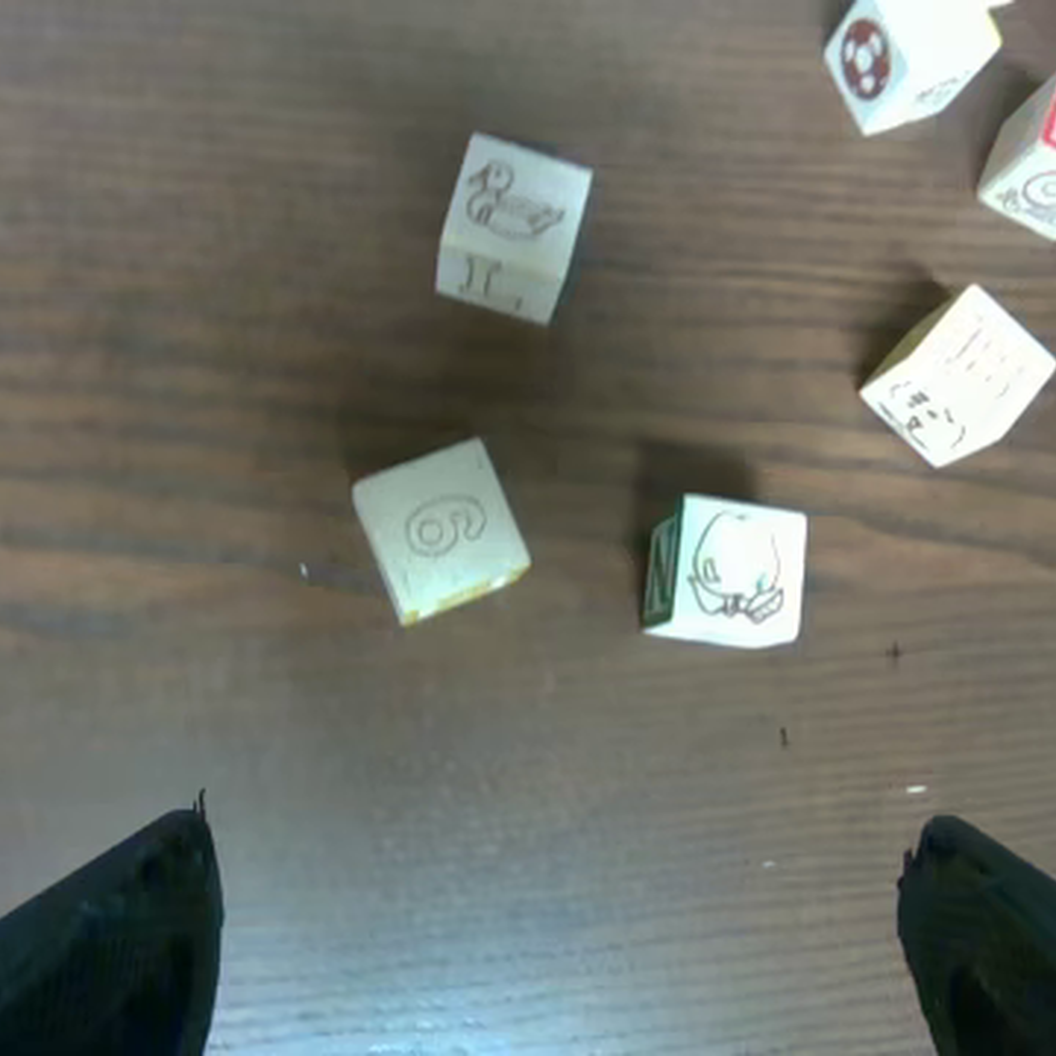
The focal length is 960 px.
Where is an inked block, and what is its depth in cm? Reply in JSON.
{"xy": [723, 599], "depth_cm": 21.5}
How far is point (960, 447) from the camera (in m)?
0.25
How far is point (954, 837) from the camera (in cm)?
8.7
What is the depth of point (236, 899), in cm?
21.3
